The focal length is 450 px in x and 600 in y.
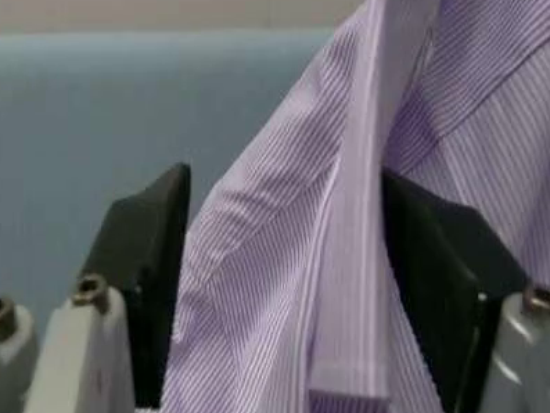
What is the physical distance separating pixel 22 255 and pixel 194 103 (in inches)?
9.76

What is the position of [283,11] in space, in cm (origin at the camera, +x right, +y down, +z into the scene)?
(1.0, -19.6, 60.5)

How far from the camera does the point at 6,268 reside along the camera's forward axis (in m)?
0.52

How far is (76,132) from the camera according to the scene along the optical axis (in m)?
0.50

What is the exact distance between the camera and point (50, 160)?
50.1 centimetres

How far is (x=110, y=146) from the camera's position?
19.87 inches

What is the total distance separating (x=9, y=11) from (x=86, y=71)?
0.19 meters

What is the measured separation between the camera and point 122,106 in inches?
19.66

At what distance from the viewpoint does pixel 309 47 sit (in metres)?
0.52

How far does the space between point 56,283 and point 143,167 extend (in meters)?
0.15

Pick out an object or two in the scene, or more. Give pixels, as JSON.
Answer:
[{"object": "lilac pin-striped shirt", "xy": [522, 76]}]

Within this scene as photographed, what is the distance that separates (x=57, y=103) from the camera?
49.3 cm

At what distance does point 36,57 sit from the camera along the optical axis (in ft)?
1.60

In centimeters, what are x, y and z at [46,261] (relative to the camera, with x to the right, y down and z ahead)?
(-27.4, 4.9, 51.8)
